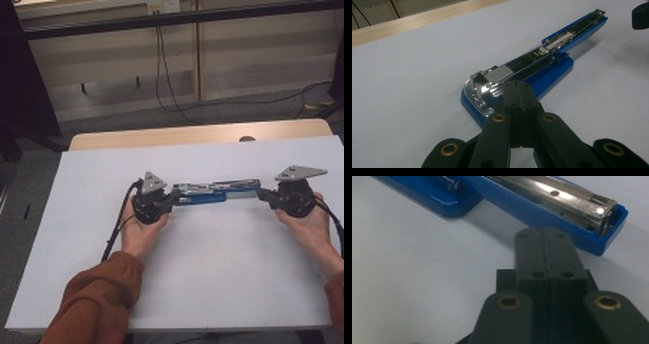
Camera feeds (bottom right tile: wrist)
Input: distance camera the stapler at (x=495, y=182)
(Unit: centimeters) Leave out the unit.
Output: 15.2
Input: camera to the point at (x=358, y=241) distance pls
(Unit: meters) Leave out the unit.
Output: 0.176
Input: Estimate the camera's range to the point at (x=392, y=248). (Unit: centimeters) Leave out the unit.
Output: 17.2
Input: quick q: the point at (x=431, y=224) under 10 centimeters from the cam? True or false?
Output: False.
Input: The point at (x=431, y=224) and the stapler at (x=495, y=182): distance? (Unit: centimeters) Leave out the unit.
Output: 5.0
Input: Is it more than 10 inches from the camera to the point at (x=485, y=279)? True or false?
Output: False.
